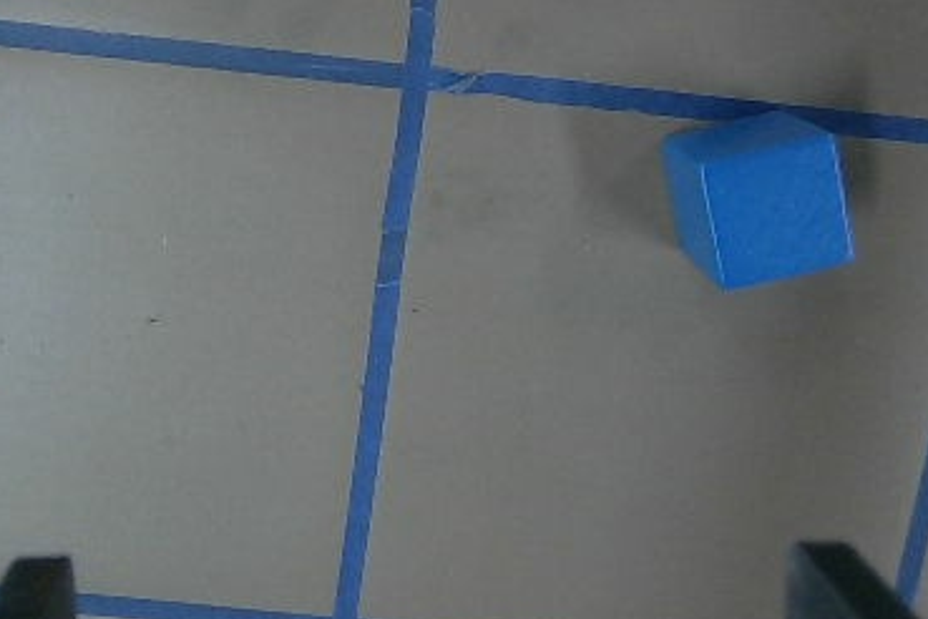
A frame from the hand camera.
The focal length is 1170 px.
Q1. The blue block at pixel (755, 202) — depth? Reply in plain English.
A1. Looks like 41.4 cm.

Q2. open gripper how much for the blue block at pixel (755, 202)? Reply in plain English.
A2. About 6.6 cm, judging by the image.

